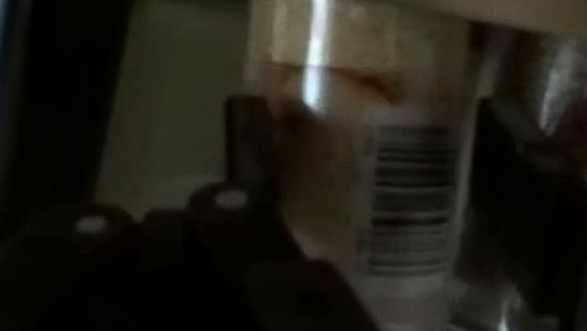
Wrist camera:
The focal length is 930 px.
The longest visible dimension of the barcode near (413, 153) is 1.1 in.
